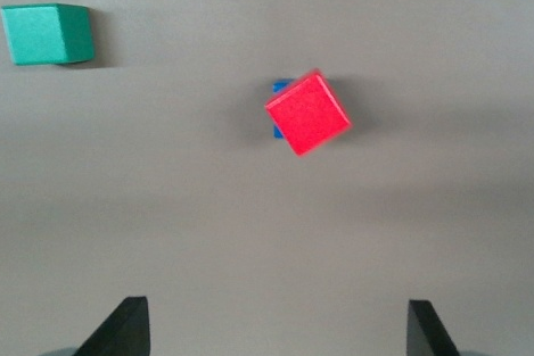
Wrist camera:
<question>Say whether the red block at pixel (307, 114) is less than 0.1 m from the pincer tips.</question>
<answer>nope</answer>
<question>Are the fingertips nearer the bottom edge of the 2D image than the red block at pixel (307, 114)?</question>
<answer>yep</answer>
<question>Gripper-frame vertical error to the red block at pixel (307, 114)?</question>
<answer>0.067 m up</answer>
